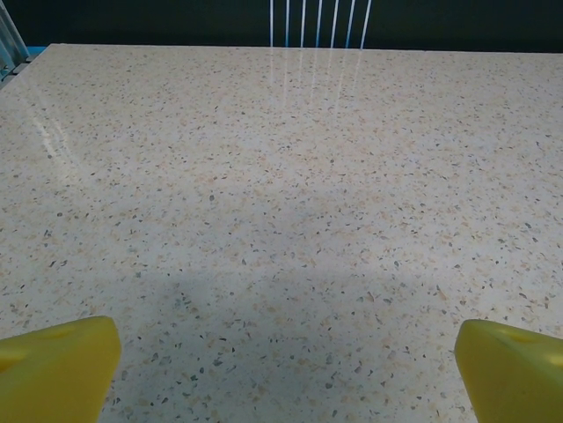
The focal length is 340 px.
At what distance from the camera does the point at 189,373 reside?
6.30 inches

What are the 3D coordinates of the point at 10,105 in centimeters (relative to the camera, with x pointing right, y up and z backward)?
(-24.7, 9.6, -30.9)

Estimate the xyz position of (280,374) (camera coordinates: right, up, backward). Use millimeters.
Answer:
(-1, -77, -161)

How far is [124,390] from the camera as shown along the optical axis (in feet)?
0.506

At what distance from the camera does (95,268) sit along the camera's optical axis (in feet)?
0.646

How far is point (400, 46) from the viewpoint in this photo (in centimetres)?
42.4

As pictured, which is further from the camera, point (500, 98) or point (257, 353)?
point (500, 98)

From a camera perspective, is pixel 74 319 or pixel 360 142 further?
pixel 360 142

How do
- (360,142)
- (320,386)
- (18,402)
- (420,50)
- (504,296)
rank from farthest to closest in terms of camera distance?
1. (420,50)
2. (360,142)
3. (504,296)
4. (320,386)
5. (18,402)

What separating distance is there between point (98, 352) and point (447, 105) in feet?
1.113

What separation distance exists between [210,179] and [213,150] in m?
0.033

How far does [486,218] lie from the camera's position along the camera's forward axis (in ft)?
0.746

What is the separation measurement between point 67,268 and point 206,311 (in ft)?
0.289

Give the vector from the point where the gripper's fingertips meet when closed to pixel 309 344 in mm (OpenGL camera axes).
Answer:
(13, -32, -77)

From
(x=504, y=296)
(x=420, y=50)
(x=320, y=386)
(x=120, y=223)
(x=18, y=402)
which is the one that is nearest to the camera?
(x=18, y=402)

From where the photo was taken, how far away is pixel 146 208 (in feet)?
0.748

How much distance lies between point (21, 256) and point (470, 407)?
0.252 metres

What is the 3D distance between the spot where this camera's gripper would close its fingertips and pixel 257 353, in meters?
0.083

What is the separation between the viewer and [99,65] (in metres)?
0.362

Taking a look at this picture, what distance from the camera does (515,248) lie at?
0.693 ft

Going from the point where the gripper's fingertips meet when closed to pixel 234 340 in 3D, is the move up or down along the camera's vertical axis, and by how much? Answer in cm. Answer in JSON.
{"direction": "down", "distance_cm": 3.0}

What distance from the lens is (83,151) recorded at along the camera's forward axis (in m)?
0.267

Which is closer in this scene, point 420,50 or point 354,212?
point 354,212

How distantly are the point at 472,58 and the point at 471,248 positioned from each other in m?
0.286

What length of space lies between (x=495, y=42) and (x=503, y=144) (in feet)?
0.731

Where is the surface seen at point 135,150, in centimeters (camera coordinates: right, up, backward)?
(-11.4, 4.8, -26.8)

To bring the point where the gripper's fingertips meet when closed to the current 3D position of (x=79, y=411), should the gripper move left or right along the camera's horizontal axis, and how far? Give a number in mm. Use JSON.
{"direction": "left", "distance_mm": 48}
